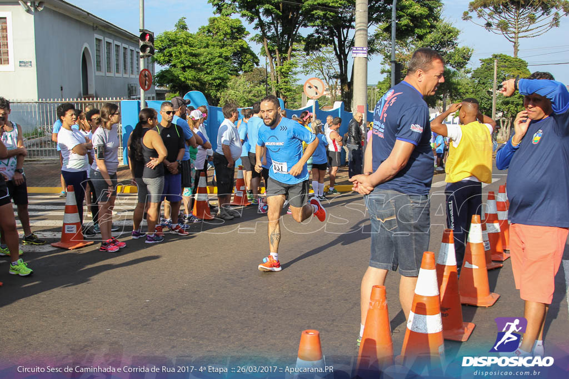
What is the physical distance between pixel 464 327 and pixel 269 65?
33140mm

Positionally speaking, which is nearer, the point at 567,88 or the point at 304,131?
the point at 567,88

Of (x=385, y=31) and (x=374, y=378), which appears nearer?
(x=374, y=378)

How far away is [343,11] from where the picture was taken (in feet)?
107

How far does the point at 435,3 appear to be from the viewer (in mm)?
34250

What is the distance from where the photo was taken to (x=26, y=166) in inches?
666

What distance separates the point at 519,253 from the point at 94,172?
18.5 ft

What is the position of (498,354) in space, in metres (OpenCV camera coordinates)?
(1.52, 1.18, 3.64)

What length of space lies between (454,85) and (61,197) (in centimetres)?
5154

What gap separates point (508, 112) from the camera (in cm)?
4650

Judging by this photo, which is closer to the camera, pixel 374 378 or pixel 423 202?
pixel 374 378

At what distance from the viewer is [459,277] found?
516cm

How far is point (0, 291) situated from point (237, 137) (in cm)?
505

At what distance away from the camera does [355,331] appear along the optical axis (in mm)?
4148

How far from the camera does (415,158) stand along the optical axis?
3582mm

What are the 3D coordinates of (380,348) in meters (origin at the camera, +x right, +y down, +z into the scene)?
(0.58, 0.97, 3.11)

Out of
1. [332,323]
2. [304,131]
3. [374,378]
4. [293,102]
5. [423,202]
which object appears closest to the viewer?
[374,378]

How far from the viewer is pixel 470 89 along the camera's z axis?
176 feet

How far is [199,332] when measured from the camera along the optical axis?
4.15 m

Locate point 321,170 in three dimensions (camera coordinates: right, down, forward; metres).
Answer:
(0.82, -0.42, 11.32)

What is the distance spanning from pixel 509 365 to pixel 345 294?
1.84 m

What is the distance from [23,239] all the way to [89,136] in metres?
2.68

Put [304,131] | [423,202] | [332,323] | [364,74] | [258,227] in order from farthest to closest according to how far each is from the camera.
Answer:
[364,74]
[258,227]
[304,131]
[332,323]
[423,202]
